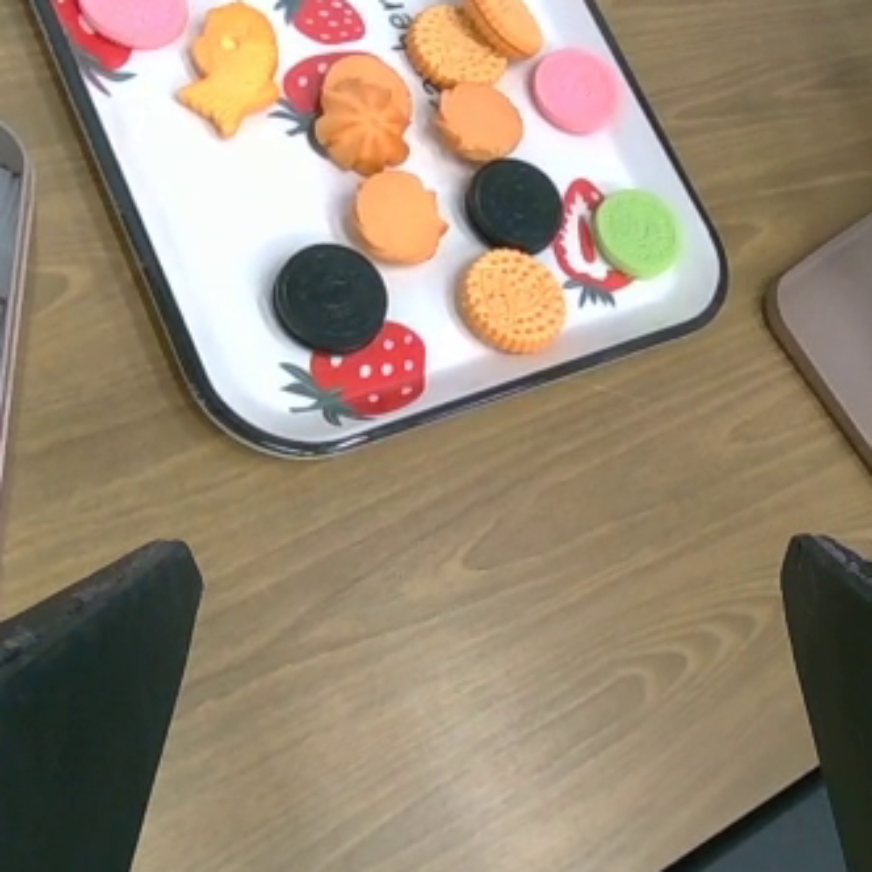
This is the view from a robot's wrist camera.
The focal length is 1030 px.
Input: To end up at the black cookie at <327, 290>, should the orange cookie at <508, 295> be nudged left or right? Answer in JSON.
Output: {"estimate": "left"}
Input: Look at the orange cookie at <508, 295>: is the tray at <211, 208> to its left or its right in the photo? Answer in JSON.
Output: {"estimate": "left"}
